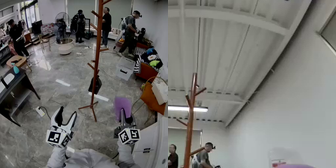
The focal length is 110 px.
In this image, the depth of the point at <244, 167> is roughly 2.35 m.
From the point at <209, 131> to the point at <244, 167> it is 2.17 m.
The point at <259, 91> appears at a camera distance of 2.83 m.
